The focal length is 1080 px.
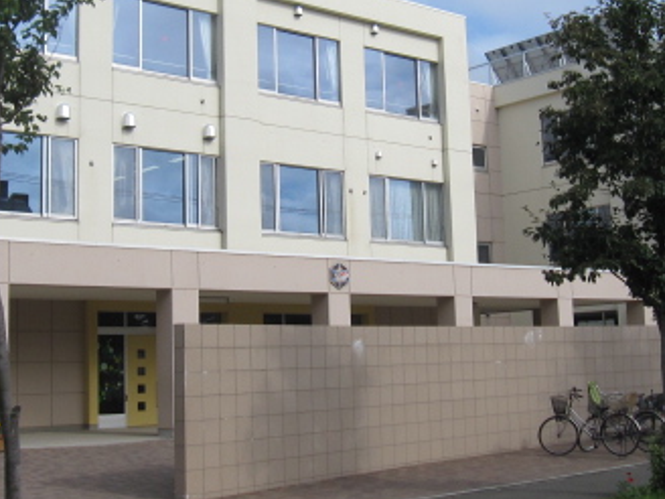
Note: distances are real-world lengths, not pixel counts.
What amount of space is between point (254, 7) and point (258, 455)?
13686 mm

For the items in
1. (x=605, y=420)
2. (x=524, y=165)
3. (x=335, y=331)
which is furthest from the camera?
(x=524, y=165)

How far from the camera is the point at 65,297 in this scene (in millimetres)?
22899

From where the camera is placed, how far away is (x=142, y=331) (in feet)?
80.8

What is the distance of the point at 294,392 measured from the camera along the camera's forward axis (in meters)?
15.1

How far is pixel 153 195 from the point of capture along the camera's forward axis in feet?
76.8

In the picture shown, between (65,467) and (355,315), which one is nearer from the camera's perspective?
(65,467)

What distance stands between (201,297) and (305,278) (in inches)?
93.9

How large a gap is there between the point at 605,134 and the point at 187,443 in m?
6.42

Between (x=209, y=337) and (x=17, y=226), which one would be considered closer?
(x=209, y=337)

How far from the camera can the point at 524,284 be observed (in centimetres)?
2798

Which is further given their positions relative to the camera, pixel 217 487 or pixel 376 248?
pixel 376 248

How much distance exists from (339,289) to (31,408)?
7139 millimetres

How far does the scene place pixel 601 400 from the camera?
19021 mm

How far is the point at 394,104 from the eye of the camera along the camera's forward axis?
28619 mm

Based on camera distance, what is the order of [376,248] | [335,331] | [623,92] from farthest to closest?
[376,248]
[335,331]
[623,92]

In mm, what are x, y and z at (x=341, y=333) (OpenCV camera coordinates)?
(131, 1232, 15876)

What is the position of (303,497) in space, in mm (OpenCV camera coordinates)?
(-383, 3209, 14044)

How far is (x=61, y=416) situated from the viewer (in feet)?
76.8

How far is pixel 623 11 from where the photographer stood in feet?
42.6

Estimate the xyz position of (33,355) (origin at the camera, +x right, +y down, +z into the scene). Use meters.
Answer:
(-6.45, 2.29, 23.18)

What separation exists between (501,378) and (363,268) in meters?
6.61

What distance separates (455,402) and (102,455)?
19.9 ft
